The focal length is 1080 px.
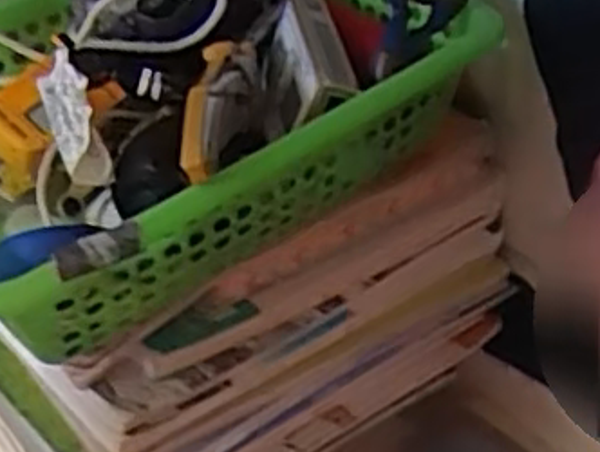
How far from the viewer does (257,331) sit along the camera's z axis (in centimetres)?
53.2

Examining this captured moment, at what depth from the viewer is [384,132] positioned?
20.44 inches

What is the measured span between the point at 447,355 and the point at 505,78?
16.3 centimetres

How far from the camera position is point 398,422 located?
72.3 centimetres

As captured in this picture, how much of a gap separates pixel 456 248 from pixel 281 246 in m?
0.121

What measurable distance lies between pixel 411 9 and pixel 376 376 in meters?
0.198

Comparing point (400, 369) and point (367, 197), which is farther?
point (400, 369)

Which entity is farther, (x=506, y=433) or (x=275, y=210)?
(x=506, y=433)

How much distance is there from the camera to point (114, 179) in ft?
1.537

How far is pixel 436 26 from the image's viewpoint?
54.0 cm

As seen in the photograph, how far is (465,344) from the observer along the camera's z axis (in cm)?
63.5

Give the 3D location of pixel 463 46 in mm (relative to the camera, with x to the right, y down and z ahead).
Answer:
(77, -84, 507)

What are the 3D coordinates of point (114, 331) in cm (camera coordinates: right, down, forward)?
(-8.3, 4.7, 48.3)

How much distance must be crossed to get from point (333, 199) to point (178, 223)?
105 millimetres

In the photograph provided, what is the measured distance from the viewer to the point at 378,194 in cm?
54.5

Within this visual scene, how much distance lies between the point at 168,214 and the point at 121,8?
0.180 m

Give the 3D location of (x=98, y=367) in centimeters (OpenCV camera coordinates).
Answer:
(-9.3, 6.6, 50.2)

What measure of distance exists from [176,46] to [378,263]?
0.151m

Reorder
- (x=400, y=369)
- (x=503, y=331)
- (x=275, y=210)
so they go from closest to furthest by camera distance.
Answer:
(x=275, y=210), (x=400, y=369), (x=503, y=331)

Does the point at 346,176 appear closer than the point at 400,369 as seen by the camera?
Yes

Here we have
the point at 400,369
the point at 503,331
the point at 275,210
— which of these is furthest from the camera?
the point at 503,331

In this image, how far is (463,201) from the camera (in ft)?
1.936

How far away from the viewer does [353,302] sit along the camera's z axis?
56.0 cm
